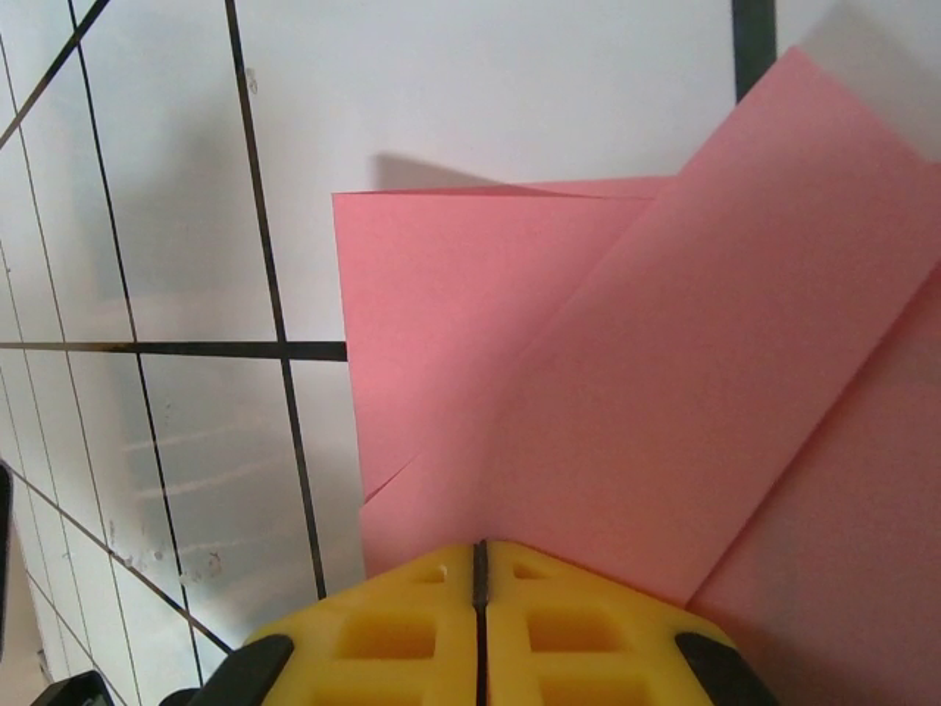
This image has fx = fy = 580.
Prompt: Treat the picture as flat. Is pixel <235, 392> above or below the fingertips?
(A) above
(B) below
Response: (A)

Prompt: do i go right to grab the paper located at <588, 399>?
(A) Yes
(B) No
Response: (A)

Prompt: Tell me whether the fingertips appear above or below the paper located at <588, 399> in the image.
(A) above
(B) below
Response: (B)

